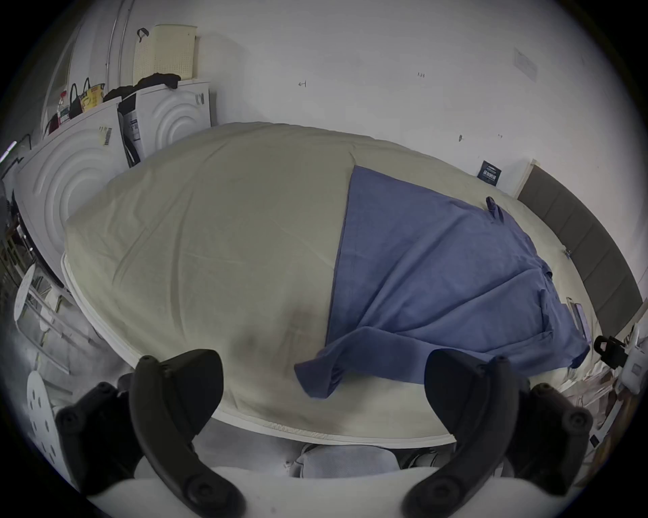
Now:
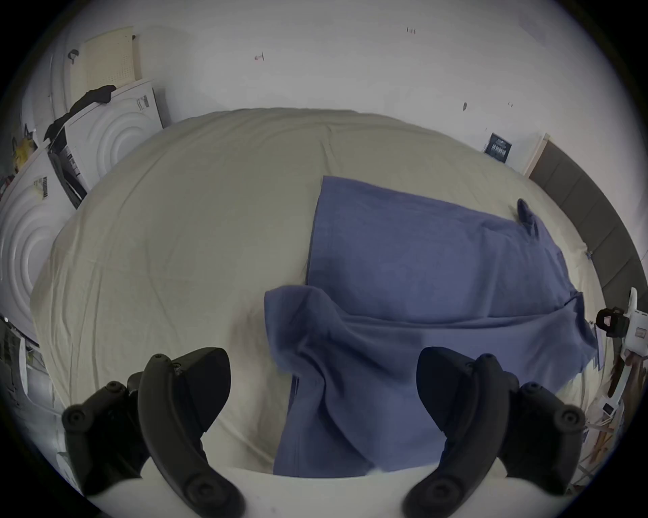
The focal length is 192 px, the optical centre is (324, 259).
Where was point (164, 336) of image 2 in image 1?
[261, 210]
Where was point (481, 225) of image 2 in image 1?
[449, 202]
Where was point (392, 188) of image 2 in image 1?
[392, 178]
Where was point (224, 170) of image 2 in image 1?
[288, 155]
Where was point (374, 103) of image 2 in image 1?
[387, 132]
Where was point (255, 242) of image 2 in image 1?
[317, 184]
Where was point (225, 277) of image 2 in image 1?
[302, 193]
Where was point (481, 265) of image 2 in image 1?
[446, 216]
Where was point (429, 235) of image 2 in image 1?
[412, 198]
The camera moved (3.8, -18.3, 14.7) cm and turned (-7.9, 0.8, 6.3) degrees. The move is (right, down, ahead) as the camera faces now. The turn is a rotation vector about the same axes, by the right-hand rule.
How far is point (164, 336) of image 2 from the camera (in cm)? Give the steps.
Match in image 1: (261, 210)
Lens distortion: too large to triangulate
Depth: about 13.5 cm
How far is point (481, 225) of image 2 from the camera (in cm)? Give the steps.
Match in image 1: (449, 202)
Lens distortion: too large to triangulate
Depth: about 25.6 cm
